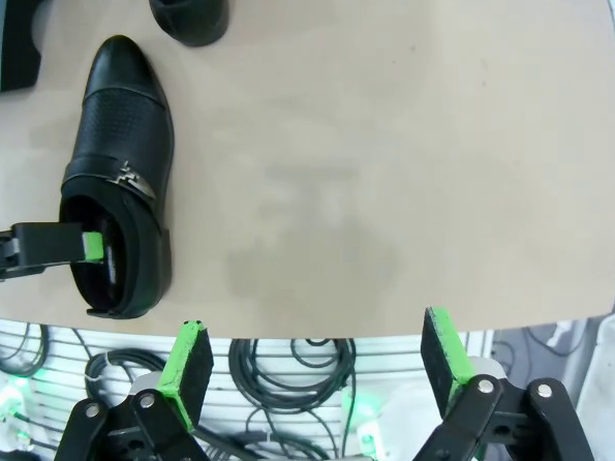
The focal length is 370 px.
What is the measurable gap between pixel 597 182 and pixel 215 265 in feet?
1.463

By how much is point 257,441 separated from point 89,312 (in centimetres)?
39.6

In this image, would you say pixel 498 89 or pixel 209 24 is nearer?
pixel 209 24

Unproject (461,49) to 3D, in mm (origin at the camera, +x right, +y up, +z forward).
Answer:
(158, 188, 334)

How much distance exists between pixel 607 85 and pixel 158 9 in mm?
500

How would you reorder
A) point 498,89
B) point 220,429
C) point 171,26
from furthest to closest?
1. point 220,429
2. point 498,89
3. point 171,26

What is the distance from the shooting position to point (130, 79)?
30.4cm

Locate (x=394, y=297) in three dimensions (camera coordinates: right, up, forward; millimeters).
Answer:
(87, -67, 367)

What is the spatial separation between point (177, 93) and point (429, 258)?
0.301m

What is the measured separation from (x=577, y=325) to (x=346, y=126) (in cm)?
155.1

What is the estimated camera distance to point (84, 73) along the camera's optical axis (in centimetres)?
33.7

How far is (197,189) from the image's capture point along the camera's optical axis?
0.354 metres

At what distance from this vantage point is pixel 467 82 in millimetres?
339

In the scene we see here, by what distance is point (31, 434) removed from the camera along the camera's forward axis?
498 mm

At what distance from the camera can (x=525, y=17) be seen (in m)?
0.326

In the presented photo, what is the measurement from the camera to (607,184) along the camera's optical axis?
0.349 m

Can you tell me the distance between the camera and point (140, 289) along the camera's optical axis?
0.292 metres

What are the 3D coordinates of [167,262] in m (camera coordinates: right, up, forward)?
(-0.137, -0.030, 0.351)

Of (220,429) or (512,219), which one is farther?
(220,429)

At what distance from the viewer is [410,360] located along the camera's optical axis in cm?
52.4

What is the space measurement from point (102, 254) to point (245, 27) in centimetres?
25.1

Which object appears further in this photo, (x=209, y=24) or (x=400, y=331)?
(x=400, y=331)

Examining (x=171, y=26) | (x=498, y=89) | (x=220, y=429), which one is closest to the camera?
(x=171, y=26)
